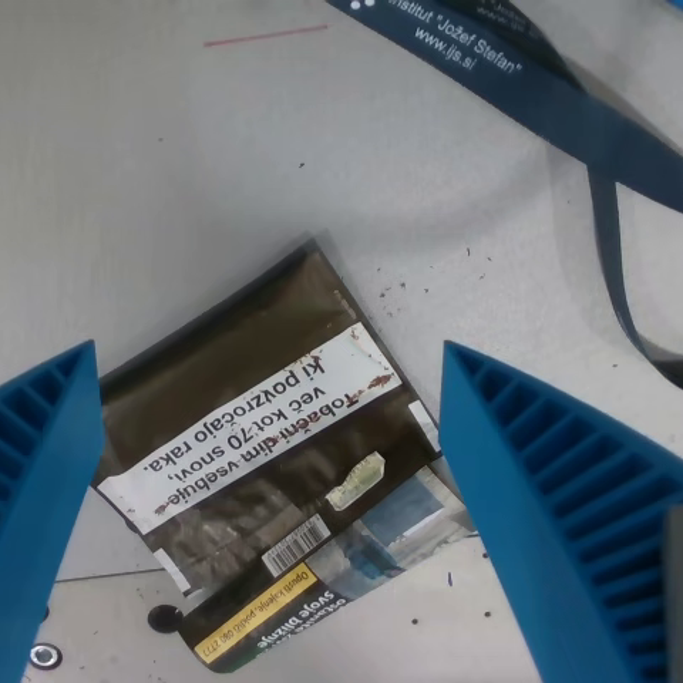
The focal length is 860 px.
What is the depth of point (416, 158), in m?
0.337
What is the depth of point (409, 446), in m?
0.375
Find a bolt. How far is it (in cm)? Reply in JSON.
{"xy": [43, 655], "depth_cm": 44.3}
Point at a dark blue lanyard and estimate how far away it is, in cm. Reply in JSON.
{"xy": [555, 107], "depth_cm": 31.3}
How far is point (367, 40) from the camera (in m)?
0.318
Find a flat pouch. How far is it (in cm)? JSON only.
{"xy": [271, 471], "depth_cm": 38.4}
